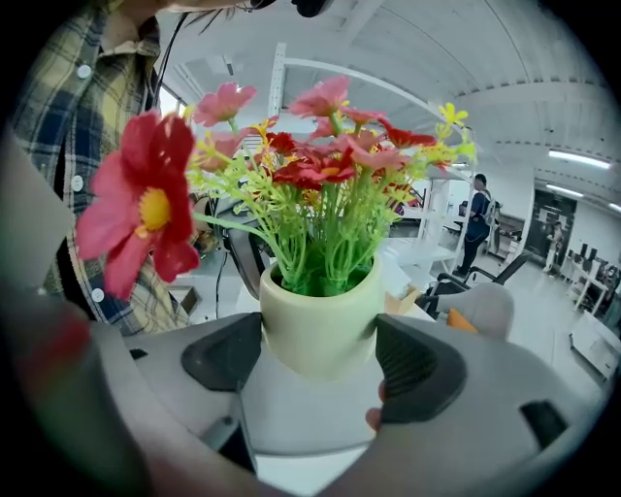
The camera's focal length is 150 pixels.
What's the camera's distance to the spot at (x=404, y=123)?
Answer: 94.4 cm.
